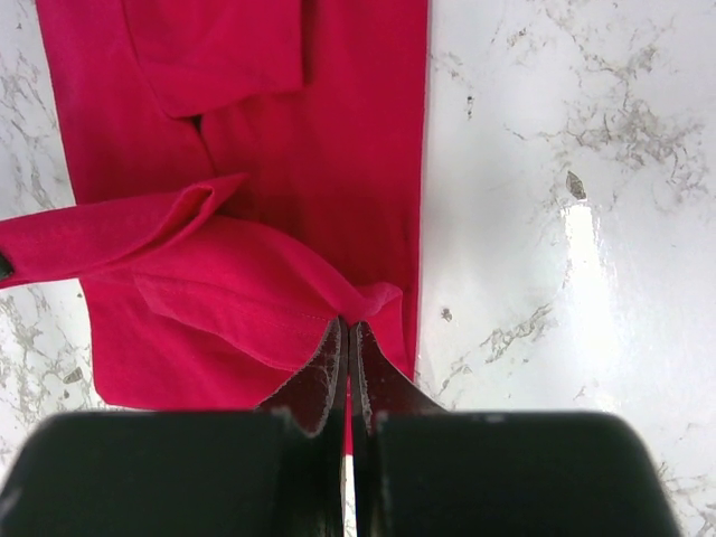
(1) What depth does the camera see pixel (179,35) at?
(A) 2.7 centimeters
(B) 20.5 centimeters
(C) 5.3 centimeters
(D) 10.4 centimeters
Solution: (B)
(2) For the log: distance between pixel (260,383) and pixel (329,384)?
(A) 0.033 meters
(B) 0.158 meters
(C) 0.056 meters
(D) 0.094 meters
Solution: (B)
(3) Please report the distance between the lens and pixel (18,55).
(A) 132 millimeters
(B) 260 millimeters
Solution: (B)
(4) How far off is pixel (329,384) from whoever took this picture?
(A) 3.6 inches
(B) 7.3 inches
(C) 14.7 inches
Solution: (A)
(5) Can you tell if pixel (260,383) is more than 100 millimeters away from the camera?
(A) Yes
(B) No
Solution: (A)
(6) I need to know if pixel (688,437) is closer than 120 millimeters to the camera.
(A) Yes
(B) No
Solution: (B)
